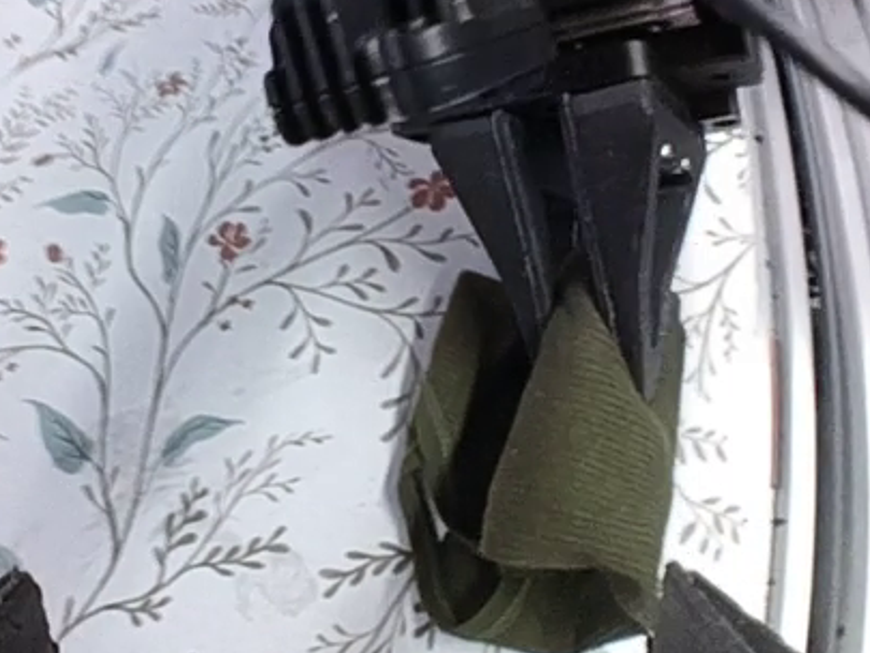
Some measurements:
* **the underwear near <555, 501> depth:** 6 inches.
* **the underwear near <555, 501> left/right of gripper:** Right.
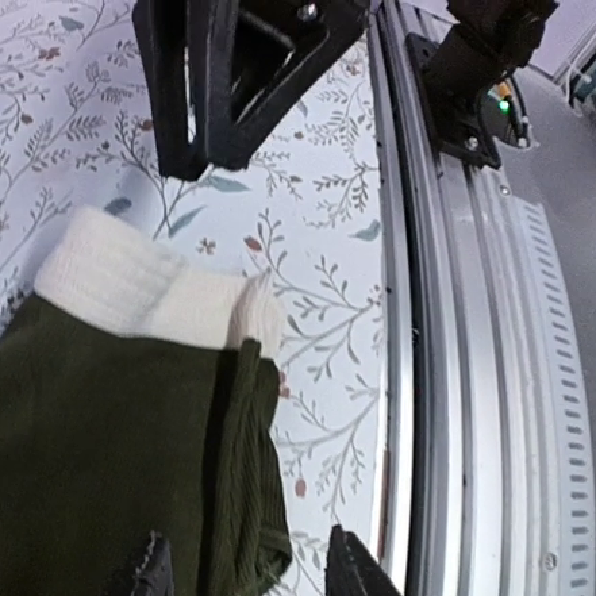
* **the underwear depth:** 7 inches.
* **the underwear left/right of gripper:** Left.
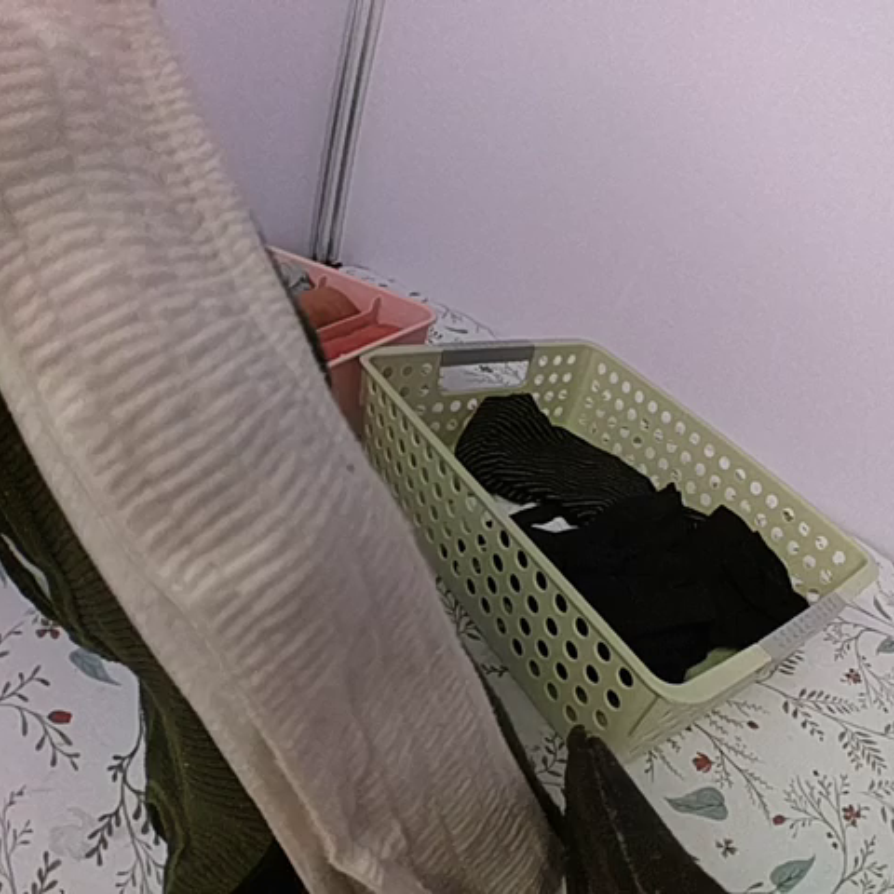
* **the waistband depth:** 2 inches.
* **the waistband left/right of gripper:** Left.
